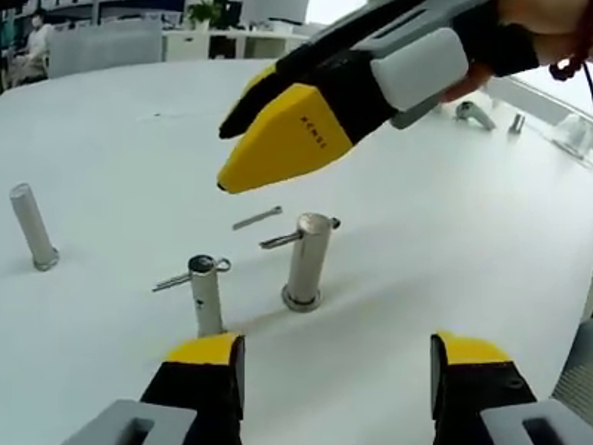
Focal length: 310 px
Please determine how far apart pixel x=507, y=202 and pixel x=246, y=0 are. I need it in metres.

5.475 m.

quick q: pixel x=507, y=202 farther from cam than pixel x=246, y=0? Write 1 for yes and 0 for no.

0

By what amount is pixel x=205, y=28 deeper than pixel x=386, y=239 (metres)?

2.479 m.

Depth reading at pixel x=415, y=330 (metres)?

0.196 m.

